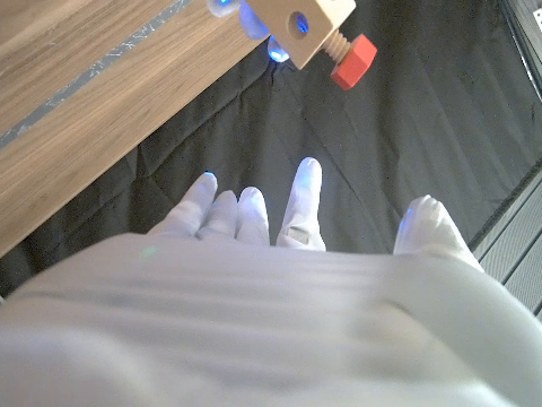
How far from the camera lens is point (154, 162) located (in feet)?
1.866

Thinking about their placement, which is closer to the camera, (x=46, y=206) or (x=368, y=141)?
(x=46, y=206)

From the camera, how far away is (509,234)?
5.044ft

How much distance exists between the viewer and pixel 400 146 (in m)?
0.722

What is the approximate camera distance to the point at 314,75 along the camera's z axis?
66.4 centimetres

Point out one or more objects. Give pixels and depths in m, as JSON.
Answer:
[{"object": "screw", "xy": [350, 59], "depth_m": 0.134}]

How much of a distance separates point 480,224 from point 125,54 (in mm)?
992

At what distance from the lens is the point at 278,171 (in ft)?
2.087

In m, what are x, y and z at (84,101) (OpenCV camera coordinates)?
(-0.248, -0.125, 0.341)

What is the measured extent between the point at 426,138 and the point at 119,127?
0.783 m

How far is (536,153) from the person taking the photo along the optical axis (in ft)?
2.748

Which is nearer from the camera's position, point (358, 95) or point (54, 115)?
point (54, 115)

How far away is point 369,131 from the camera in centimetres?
70.0

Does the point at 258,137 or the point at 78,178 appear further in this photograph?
the point at 258,137

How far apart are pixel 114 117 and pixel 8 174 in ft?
0.509

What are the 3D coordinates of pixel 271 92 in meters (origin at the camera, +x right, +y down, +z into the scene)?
(0.002, -0.256, 0.636)

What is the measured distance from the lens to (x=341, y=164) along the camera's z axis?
0.679 metres

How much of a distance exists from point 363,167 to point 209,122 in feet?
1.374
